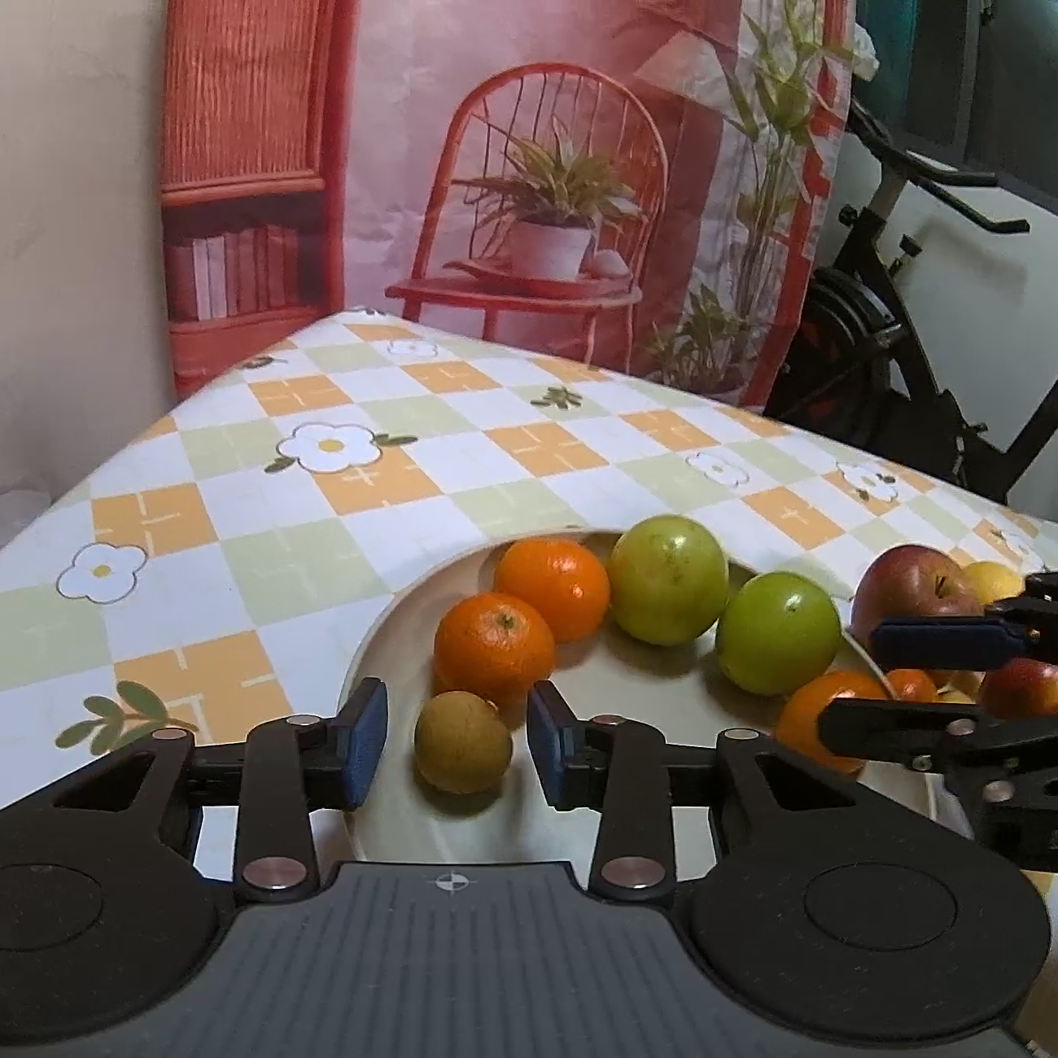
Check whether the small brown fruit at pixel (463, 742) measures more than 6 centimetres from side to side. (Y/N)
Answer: N.
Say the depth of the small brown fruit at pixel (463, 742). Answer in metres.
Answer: About 0.155 metres.
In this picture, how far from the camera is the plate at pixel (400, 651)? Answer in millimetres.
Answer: About 188 millimetres.
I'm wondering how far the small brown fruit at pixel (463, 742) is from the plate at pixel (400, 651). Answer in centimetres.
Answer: About 4.2 centimetres.
